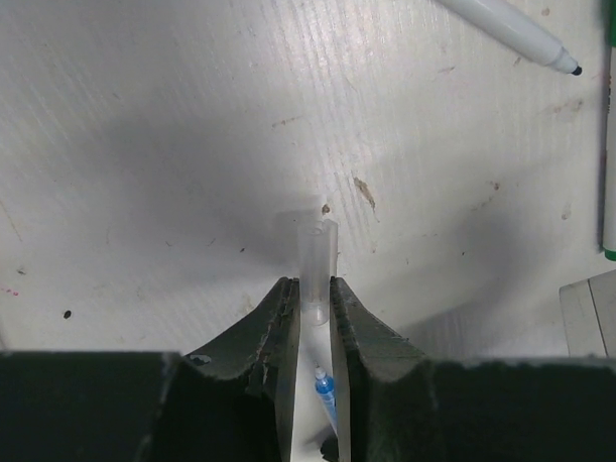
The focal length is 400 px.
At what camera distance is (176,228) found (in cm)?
14.3

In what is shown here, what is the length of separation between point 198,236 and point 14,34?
77 mm

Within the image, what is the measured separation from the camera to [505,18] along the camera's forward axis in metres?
0.125

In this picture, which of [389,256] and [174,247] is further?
[389,256]

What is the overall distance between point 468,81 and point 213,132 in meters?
0.090

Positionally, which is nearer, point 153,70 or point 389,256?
point 153,70

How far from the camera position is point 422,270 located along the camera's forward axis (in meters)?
0.174

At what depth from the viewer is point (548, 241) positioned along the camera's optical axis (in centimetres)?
18.1

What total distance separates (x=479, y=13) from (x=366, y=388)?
5.00 inches

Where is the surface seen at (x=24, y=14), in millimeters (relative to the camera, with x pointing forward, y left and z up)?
(107, 76, 58)

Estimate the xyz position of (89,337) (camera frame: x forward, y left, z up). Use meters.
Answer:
(0.156, 0.087, -0.042)

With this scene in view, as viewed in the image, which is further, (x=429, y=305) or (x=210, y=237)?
(x=429, y=305)

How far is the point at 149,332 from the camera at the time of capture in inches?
6.33

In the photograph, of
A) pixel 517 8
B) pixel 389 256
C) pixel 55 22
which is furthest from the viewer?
pixel 389 256

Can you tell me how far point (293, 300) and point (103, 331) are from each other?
0.289 feet

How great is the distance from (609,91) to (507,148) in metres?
0.043

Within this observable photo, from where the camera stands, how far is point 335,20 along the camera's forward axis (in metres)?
0.122

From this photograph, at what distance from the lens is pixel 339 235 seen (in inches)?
6.18

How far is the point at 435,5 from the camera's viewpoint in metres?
0.125

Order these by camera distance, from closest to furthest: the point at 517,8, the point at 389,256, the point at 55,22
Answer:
the point at 55,22 → the point at 517,8 → the point at 389,256

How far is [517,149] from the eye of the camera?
155mm

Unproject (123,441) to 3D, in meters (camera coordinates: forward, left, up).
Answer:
(0.030, 0.014, -0.016)

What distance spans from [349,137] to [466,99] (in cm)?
4.5
